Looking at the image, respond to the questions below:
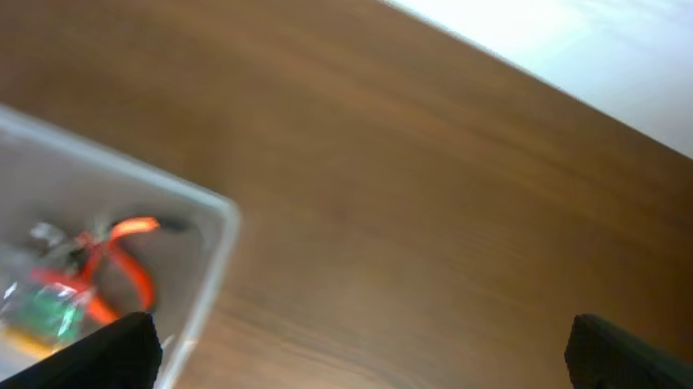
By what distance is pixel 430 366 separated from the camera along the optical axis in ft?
1.553

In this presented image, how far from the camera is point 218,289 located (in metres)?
0.440

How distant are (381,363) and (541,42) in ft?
1.370

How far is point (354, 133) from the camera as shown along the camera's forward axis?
494 mm

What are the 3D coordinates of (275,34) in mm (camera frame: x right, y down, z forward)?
(-82, -186, 487)

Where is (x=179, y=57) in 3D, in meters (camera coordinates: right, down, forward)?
(-0.182, -0.149, 0.461)

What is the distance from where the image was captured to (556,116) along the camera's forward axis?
55.5cm

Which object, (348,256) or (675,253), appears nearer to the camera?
(348,256)

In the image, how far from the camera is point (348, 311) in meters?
0.463

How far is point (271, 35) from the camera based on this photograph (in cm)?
48.6

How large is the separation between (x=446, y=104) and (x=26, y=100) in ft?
1.490

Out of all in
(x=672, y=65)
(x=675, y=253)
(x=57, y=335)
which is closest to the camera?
(x=57, y=335)

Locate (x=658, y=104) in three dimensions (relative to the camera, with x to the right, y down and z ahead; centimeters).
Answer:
(39.7, -11.4, 51.6)

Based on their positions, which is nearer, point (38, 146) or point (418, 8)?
point (38, 146)

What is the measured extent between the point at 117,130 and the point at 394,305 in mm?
346

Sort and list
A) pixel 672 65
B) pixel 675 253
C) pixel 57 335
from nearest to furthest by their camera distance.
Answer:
pixel 57 335, pixel 672 65, pixel 675 253

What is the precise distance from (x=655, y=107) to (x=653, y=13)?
17.5 centimetres

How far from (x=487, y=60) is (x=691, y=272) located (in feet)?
1.337

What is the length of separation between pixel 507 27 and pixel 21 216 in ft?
1.821

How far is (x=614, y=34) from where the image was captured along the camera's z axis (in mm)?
438

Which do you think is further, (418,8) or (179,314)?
(418,8)

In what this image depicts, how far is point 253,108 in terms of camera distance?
47.2cm

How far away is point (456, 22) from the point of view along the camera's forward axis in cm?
51.9
